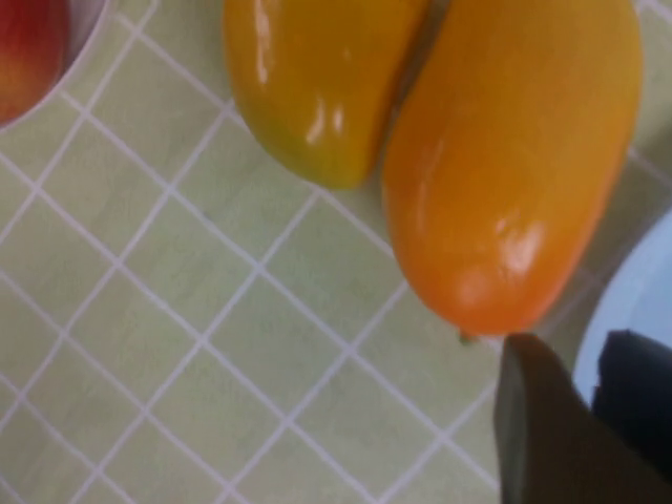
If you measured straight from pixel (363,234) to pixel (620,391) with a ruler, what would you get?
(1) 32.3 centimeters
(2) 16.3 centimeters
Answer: 2
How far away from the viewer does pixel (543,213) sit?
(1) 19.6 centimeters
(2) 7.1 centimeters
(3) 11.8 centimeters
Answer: 1
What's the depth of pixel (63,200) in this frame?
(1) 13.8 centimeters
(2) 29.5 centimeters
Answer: 2
